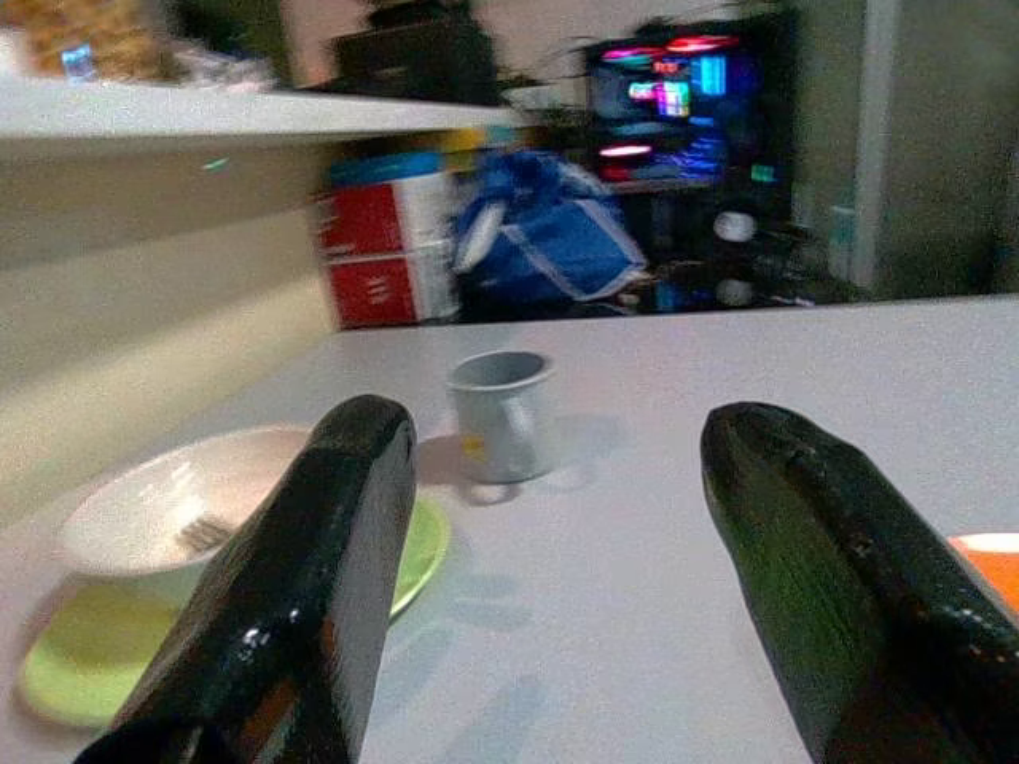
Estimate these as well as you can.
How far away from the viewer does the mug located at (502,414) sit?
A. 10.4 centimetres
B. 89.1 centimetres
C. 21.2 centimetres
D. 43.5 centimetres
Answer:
D.
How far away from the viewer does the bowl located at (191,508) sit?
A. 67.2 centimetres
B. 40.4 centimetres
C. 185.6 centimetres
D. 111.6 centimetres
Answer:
B.
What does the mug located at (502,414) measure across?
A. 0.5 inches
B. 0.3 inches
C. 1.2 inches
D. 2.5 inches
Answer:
D.
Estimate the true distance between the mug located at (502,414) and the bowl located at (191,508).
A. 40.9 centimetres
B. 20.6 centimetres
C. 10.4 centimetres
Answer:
B.
